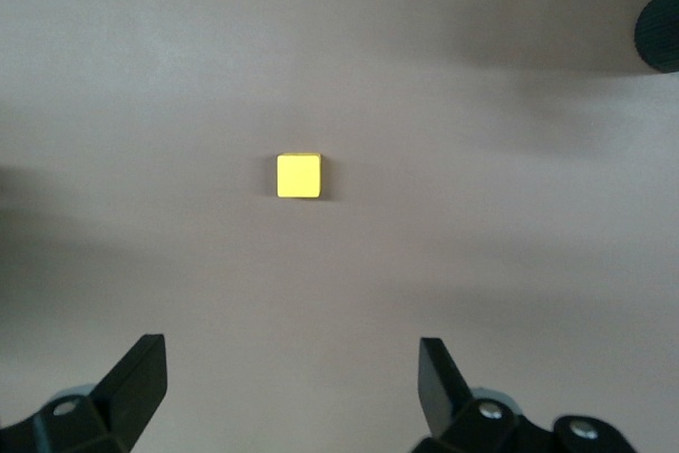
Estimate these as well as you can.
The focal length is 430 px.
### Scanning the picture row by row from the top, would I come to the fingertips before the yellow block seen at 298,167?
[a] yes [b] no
b

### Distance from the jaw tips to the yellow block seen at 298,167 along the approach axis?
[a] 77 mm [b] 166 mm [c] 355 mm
c

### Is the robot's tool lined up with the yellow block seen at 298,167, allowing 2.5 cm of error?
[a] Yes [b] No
b

